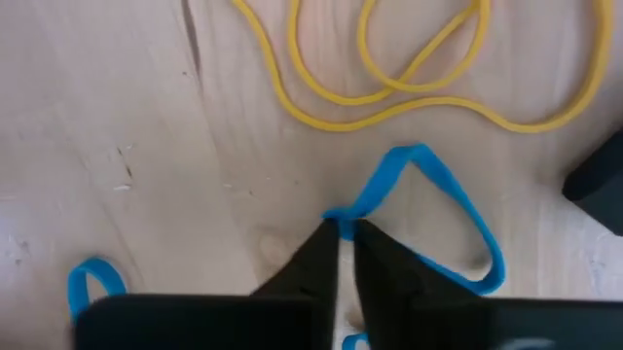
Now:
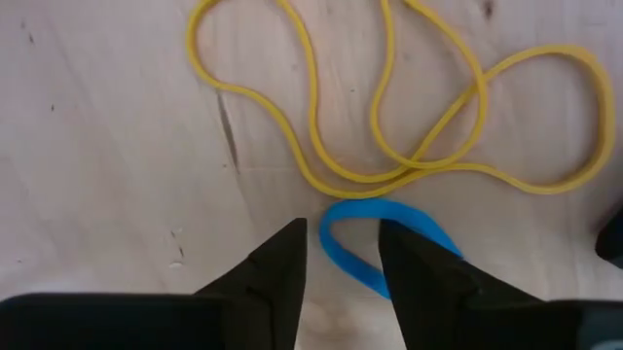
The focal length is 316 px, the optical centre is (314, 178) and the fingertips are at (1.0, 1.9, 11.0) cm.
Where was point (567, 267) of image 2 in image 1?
[530, 211]
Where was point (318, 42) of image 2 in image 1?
out of view
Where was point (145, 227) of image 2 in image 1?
[86, 142]
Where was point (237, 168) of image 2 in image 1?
[199, 77]
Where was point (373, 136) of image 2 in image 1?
[358, 52]
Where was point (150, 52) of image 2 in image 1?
out of view
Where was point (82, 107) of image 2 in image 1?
out of view
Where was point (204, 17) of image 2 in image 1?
out of view
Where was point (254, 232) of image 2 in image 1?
[215, 155]
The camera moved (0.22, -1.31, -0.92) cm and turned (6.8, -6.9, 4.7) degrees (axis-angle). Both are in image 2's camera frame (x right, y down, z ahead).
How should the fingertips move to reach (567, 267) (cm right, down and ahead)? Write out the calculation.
Match in image 1: (530, 211)
Lens distortion: small
With the camera's turn undone = (530, 211) rotated by (-6.8, 6.9, -4.7) degrees = (600, 233)
Disparity in y = 233 - 267 = -34 px
Pixels from centre = 233 - 178 = 55 px
Depth = (focal length · move down - pixels from centre · move ahead) / disparity = (316 · (-1.31) - 55 · (-0.92)) / (-34) = (-413.96 - (-50.6)) / (-34) = -363.36 / (-34) = 10.7 cm
Right of the camera ≈ 8.7 cm
Down from the camera ≈ 3.1 cm
From the fingertips = (right, down, depth) - fingertips = (8.7, 3.1, 10.7) - (1.0, 1.9, 11.0) = (7.7, 1.2, -0.3) cm
Would closing now pinch that exact spot? no
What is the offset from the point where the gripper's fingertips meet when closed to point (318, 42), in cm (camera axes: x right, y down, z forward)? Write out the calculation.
Match in image 1: out of view, so can't triangulate
Estimated depth ≈ 9.6 cm
Right of the camera = (x - centre x) · depth / focal length = (318 - 314) · 9.6 / 316 = 0.1 cm
Down from the camera = (y - centre y) · depth / focal length = (42 - 178) · 9.6 / 316 = -4.1 cm
From the fingertips = (right, down, depth) - fingertips = (0.1, -4.1, 9.6) - (1.0, 1.9, 11.0) = (-0.9, -6.0, -1.4) cm
Would closing now pinch that exact spot? no
